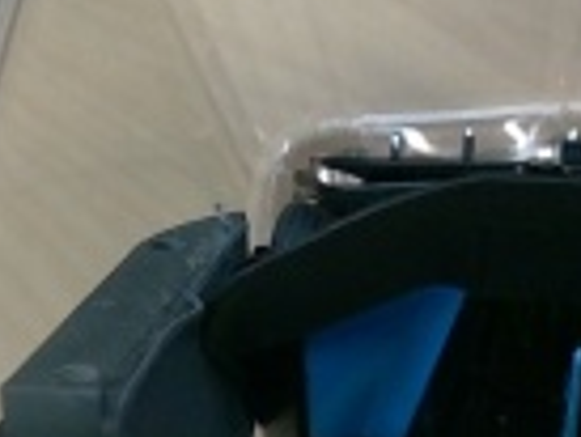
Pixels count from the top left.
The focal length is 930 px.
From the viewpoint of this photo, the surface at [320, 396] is 0.087 m away.
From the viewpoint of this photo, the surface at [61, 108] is 0.182 m away.
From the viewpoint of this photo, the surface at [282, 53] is 0.271 m away.
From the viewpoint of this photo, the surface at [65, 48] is 0.186 m away.
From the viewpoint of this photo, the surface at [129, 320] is 0.078 m away.
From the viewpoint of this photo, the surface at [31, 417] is 0.069 m away.
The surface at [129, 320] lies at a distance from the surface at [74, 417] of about 0.012 m.
